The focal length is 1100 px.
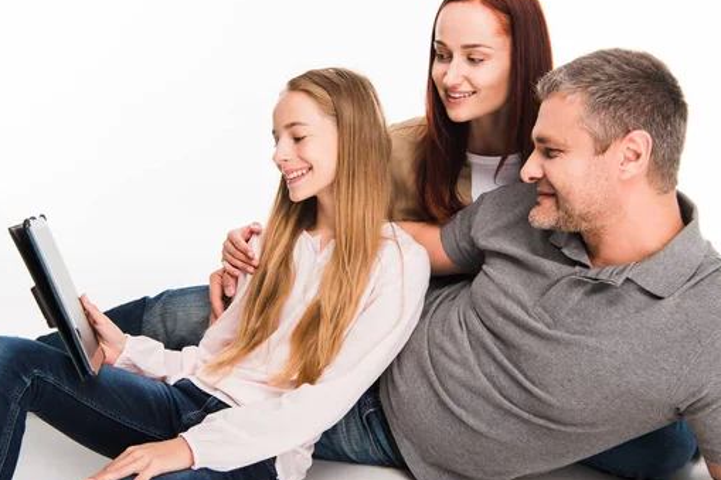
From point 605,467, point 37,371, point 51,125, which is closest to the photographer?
point 37,371

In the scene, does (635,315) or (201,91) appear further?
(201,91)

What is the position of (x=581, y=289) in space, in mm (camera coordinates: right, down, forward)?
(503, 113, 2519)

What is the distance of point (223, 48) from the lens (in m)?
5.50

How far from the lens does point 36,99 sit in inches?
214

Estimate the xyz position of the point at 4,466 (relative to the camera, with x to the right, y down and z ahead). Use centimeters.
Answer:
(-74, 47, 227)

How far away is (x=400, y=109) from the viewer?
209 inches

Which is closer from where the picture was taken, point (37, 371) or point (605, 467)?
point (37, 371)

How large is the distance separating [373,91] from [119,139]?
2769 millimetres

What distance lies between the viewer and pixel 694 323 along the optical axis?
7.74ft

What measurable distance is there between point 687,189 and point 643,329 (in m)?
3.13

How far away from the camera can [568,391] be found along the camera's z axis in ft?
8.04

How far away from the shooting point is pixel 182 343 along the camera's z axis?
10.7 ft

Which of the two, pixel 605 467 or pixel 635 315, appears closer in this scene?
pixel 635 315

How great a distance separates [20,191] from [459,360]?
310 cm

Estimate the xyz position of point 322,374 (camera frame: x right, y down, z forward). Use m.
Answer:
(-0.09, 0.31, 2.57)

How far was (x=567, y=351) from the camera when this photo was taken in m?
2.47

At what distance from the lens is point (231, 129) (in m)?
5.37

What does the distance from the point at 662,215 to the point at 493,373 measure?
0.53 m

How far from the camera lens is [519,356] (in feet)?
8.32

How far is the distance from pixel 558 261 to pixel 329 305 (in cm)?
56

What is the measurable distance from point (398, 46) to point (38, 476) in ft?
10.5

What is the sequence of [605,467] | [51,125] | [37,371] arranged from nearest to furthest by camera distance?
[37,371], [605,467], [51,125]
